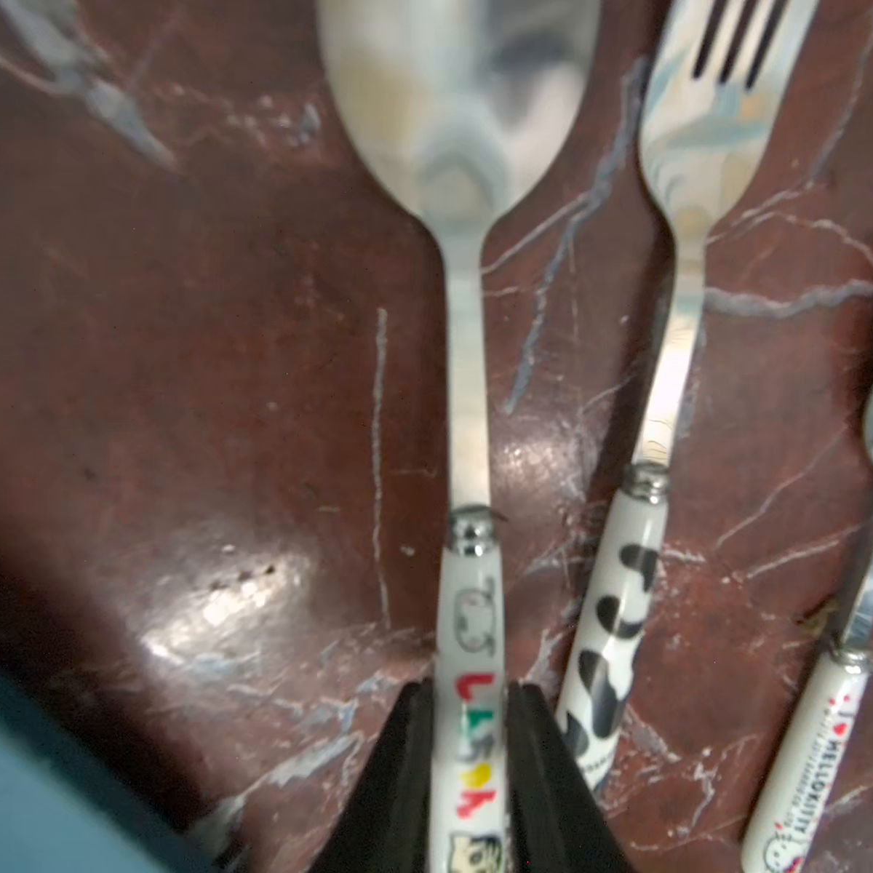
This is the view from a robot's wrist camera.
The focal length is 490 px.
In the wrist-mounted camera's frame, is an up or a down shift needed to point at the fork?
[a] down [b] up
[b]
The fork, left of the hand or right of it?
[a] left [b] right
[b]
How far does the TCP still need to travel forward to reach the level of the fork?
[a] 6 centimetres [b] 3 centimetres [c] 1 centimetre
[b]
